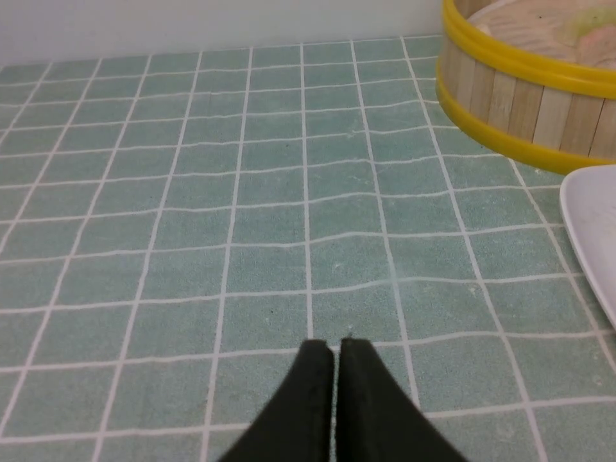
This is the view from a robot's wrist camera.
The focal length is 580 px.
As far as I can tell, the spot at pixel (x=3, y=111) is 50 centimetres from the camera.
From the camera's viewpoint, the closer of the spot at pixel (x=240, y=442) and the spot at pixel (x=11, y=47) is the spot at pixel (x=240, y=442).
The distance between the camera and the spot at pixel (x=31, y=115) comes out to 50 centimetres.
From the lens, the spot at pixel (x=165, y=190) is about 40 centimetres away.
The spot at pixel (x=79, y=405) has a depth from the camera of 27 centimetres.
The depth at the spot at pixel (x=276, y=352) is 29 centimetres.
